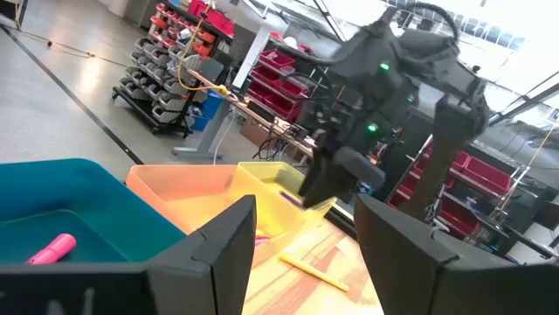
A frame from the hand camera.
Measured sideways from the fingers, the position of the pink marker at <49, 255> is 22.2 cm to the left.
Looking down the gripper's axis, the fingertips are behind the yellow marker at <306, 267> by 29.9 cm.
In the gripper frame, the vertical correction needed to align with the pink marker at <49, 255> is 11.3 cm down.
Only counting the approach direction, the pink marker at <49, 255> is forward of the fingertip plane by 11.2 cm.
